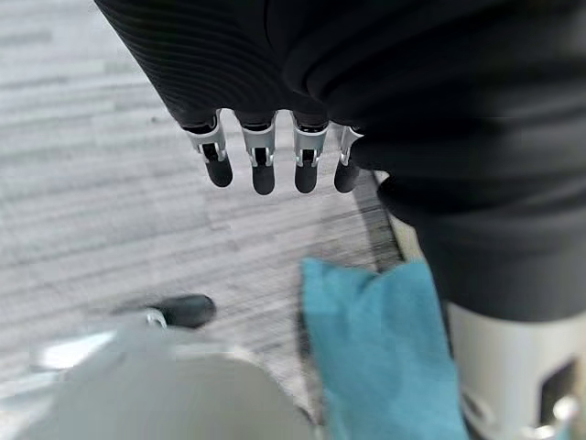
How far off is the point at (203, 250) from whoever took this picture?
~58.1 centimeters
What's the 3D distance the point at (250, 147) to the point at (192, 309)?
~45.4 centimeters
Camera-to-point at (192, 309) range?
~54.2 centimeters
